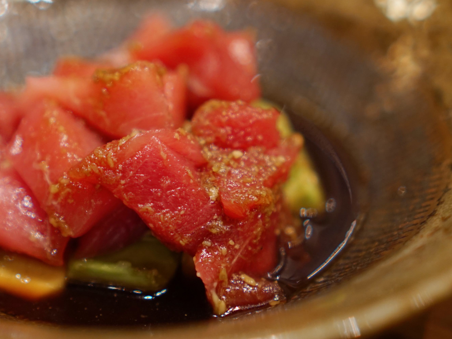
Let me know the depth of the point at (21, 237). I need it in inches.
4.8 inches.
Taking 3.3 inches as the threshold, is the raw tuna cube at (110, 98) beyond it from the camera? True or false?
True.
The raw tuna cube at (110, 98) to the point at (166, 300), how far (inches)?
1.5 inches.
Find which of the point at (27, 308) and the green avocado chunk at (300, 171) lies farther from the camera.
The green avocado chunk at (300, 171).
